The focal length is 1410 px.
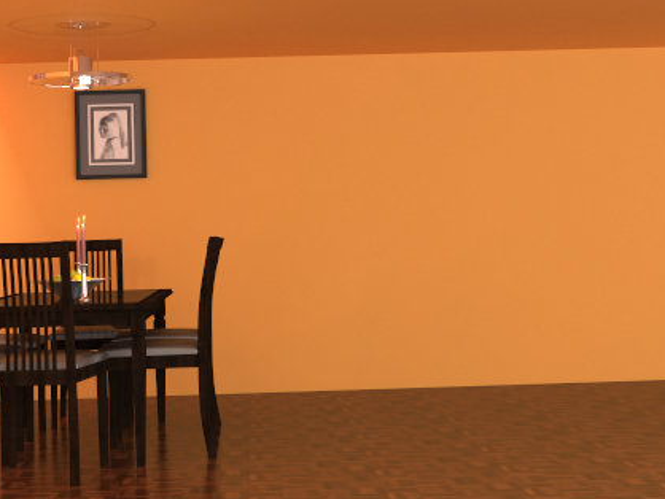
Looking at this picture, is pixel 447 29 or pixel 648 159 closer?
pixel 447 29

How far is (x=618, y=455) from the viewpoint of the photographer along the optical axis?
5022 millimetres

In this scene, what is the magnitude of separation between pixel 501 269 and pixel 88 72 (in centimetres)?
260

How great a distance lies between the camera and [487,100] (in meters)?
7.28

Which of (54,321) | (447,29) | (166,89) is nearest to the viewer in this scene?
(54,321)

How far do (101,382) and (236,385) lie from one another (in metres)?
2.21

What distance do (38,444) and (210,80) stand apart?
91.7 inches

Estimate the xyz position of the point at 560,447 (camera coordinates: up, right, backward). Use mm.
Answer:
(-714, 827, -5231)

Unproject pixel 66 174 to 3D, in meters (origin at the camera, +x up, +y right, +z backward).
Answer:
(0.39, -1.36, -7.16)

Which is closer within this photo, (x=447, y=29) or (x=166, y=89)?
(x=447, y=29)

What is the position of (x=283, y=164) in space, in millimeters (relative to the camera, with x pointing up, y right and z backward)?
(438, -250, -7224)

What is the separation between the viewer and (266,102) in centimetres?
721

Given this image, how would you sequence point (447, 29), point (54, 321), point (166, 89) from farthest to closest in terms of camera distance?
point (166, 89) > point (447, 29) > point (54, 321)

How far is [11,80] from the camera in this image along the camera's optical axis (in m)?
7.14

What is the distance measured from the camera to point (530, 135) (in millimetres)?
7296

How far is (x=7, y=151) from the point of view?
714 centimetres

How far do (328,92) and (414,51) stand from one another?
49 centimetres

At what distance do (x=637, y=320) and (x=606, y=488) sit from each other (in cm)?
304

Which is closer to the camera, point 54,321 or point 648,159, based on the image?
point 54,321

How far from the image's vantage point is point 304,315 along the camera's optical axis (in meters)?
7.24

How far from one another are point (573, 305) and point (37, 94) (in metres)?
2.95

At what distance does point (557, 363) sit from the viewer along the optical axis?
24.0 feet

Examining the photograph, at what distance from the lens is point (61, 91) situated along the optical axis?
7.15 metres
